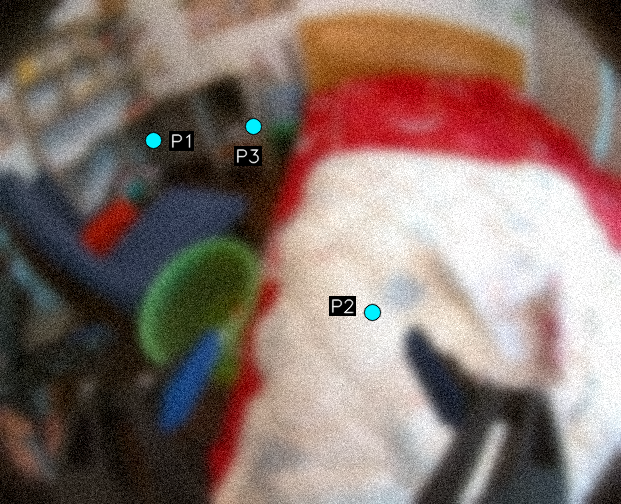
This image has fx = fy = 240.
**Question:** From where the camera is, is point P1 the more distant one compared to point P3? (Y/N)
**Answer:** Y

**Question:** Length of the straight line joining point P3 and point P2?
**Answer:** 144 centimetres

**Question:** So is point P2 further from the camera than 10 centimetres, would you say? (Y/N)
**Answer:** Y

